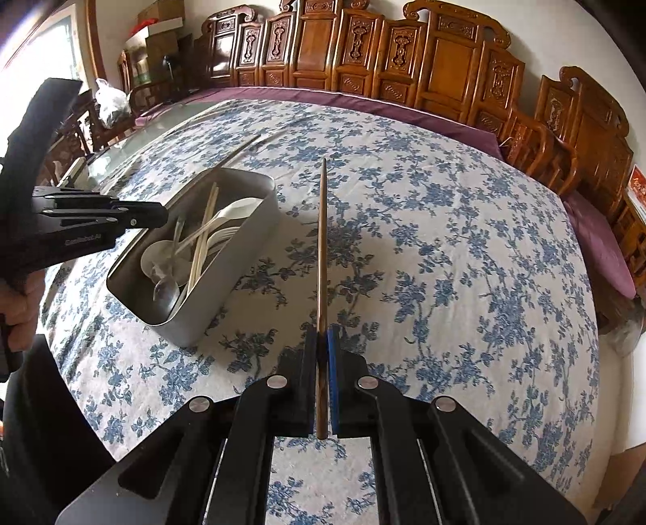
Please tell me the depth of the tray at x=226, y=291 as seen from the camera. 23.7 cm
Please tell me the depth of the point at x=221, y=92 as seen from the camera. 115.2 cm
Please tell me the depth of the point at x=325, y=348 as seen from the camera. 11.4 cm
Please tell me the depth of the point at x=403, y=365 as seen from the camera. 20.5 cm
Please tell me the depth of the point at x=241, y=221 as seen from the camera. 27.3 cm
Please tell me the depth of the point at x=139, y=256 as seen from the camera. 22.7 cm
